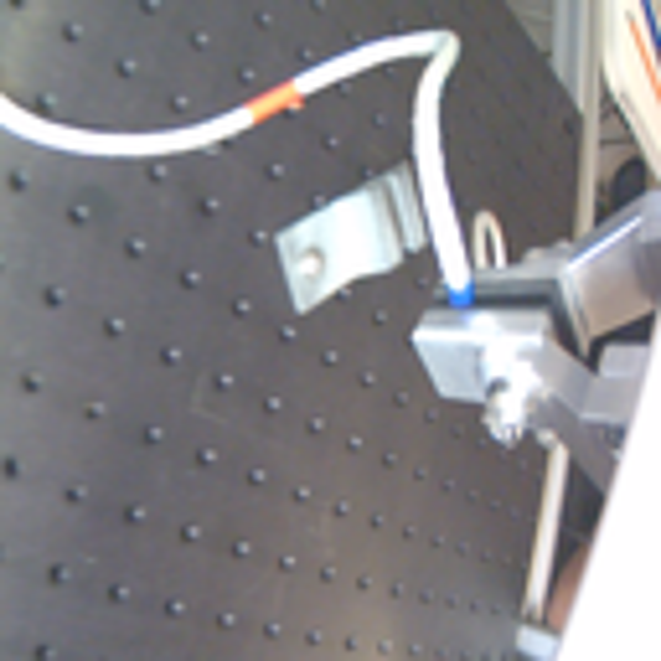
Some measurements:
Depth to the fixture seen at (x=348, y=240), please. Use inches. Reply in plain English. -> The fixture seen at (x=348, y=240) is at a depth of 9.8 in.
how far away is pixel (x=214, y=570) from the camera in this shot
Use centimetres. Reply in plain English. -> Looking through the camera, pixel (x=214, y=570) is about 22.0 cm away.
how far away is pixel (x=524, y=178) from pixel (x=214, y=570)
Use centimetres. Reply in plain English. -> The distance of pixel (x=214, y=570) from pixel (x=524, y=178) is about 28.2 cm.
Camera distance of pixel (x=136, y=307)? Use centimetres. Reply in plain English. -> The camera sees pixel (x=136, y=307) at a depth of 20.3 cm.
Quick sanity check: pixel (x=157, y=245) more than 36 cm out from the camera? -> No
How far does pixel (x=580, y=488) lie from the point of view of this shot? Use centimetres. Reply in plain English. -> Relative to the camera, pixel (x=580, y=488) sits at a depth of 71.3 cm.
